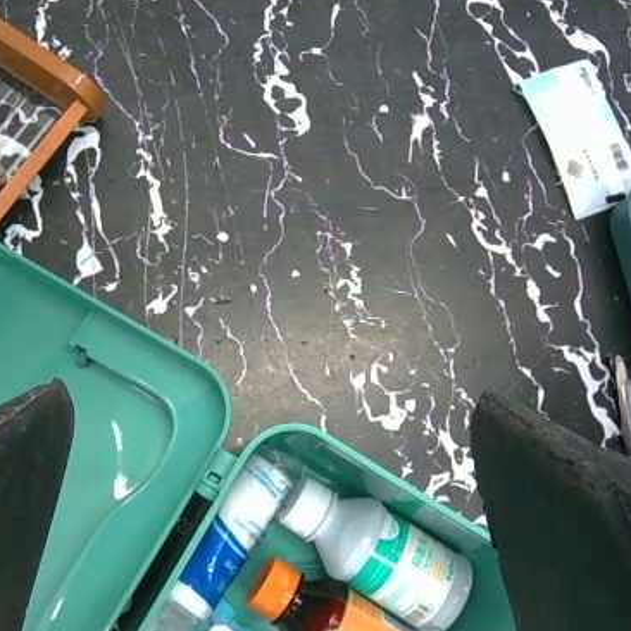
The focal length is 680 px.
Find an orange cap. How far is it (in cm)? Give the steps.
Position in the image: (274, 588)
Opposite edges: (257, 613), (289, 566)
Size in the image = sqrt((289 - 257)**2 + (613 - 566)**2) = 57 px
Actual size ~ 2.7 cm
Distance = focal length * actual size / size in the image = 680 * 2.7 / 57 = 32.2 cm
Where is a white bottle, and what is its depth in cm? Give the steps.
Position in the image: (374, 550)
Opposite edges: (288, 497), (463, 608)
Size in the image = sqrt((463 - 288)**2 + (608 - 497)**2) = 207 px
Actual size ~ 10.4 cm
Distance = focal length * actual size / size in the image = 680 * 10.4 / 207 = 34.2 cm
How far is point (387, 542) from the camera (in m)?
0.338
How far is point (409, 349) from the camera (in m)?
0.407
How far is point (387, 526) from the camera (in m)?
0.341
